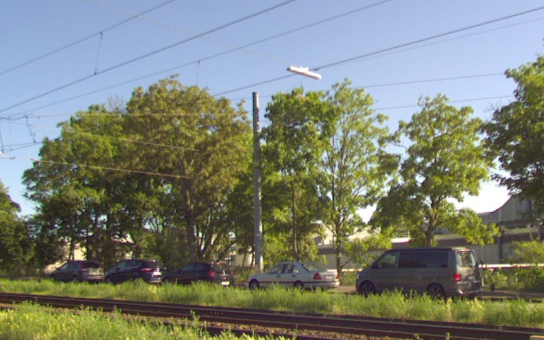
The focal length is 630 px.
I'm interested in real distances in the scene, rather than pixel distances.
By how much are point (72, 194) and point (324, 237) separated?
18.5m

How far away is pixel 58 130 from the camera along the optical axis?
46015 millimetres

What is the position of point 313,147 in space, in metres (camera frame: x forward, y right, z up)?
(33.99, 2.25, 1.16)

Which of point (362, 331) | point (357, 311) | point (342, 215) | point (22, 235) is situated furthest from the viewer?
point (22, 235)

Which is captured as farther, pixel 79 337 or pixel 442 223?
pixel 442 223

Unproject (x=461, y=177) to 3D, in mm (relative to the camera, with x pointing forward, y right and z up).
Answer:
(32362, 9834, -366)

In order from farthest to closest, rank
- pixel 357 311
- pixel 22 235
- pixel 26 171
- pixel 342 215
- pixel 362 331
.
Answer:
pixel 22 235, pixel 26 171, pixel 342 215, pixel 357 311, pixel 362 331

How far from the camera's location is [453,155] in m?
32.1

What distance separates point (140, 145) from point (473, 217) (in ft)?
63.3

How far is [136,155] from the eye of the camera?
41.6 m

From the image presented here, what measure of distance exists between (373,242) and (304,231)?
176 inches

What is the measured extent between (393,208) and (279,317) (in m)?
18.1

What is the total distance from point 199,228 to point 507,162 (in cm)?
2830

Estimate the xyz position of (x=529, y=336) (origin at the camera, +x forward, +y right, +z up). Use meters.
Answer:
(10.96, 4.68, -2.93)

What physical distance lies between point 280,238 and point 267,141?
16.5m

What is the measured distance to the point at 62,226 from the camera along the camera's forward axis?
56.6 metres

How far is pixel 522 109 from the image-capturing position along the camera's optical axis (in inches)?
969

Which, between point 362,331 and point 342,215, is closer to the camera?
point 362,331

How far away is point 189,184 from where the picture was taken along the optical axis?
134ft

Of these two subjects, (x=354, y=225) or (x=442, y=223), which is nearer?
(x=442, y=223)

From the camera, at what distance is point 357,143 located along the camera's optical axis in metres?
40.2

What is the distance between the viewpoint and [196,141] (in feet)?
134

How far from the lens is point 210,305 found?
1847 cm
